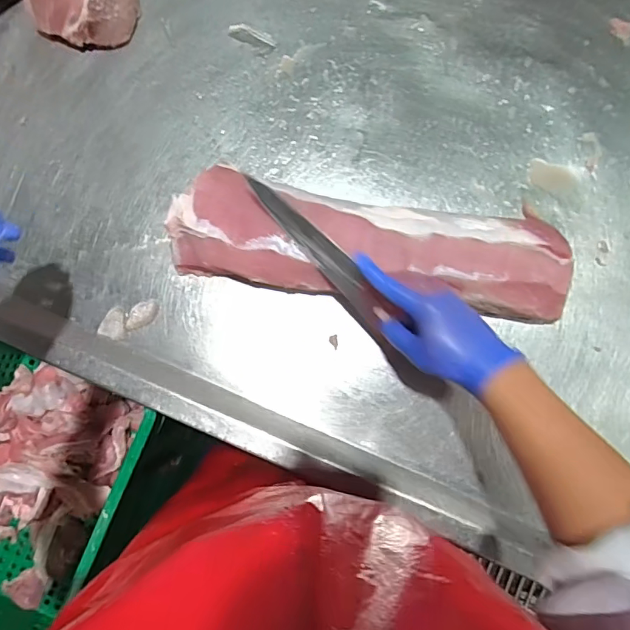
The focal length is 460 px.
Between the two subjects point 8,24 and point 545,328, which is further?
point 8,24

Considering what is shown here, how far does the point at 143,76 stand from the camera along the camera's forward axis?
58.2 centimetres

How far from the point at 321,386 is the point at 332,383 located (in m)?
0.01

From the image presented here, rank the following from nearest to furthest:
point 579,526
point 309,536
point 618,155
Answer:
point 309,536, point 579,526, point 618,155

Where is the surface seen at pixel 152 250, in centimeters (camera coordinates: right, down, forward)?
(-19.7, -7.7, 55.6)

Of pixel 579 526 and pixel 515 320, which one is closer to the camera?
pixel 579 526

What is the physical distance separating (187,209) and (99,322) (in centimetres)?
17.4

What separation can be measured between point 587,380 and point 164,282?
50.9 centimetres

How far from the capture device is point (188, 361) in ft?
1.77

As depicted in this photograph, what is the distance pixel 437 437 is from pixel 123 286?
410 millimetres

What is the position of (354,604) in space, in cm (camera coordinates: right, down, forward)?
(2.1, 15.4, 24.5)

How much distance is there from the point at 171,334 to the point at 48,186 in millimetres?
241

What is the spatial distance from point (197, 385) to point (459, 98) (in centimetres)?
47.3

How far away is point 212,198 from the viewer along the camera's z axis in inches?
20.38

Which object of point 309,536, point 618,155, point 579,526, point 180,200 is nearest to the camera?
point 309,536

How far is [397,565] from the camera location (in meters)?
0.29

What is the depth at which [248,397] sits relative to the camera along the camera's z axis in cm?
54.3

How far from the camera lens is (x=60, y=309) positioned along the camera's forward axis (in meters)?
0.56

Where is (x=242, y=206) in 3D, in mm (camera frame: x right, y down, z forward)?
(-82, -123, 519)

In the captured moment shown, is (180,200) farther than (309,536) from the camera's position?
Yes

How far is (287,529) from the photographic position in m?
0.31

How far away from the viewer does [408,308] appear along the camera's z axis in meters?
0.45

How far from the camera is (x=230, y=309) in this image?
552 millimetres
